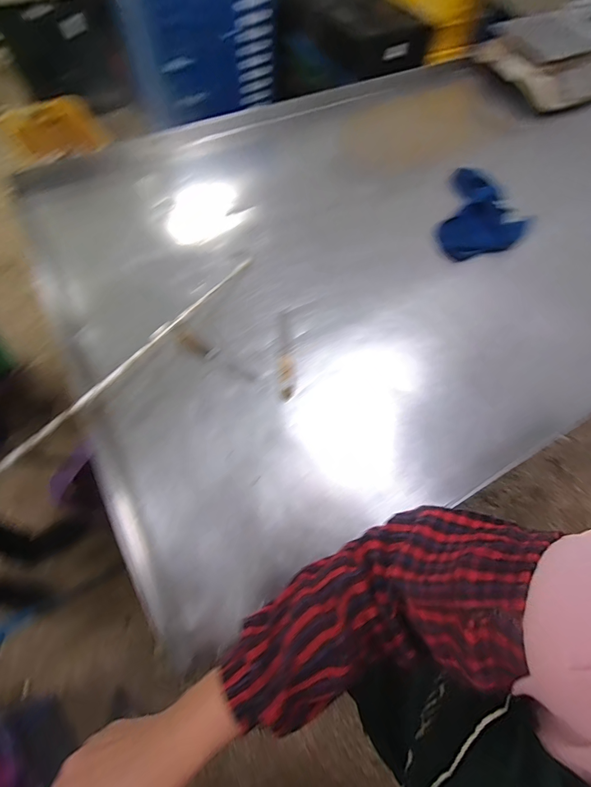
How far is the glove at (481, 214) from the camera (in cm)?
86.6
